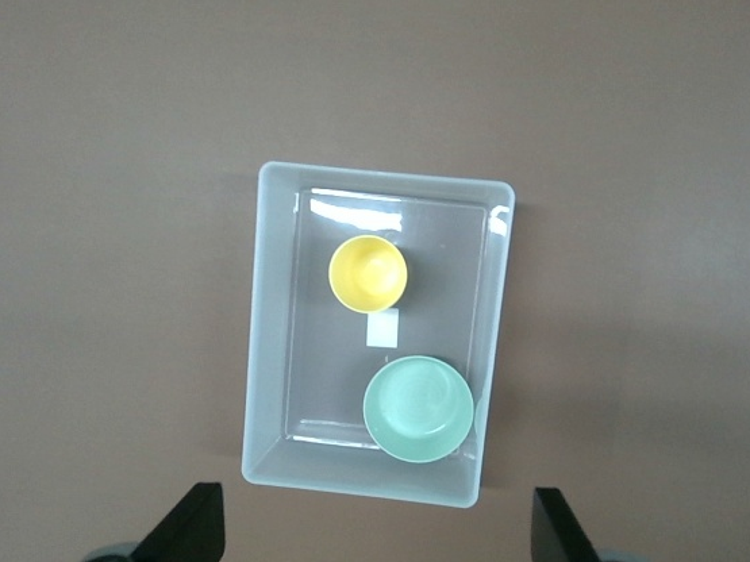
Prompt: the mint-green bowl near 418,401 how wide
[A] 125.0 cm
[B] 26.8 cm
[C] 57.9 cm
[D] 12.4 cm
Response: [D]

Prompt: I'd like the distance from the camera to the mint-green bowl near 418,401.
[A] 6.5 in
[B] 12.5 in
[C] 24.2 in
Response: [C]

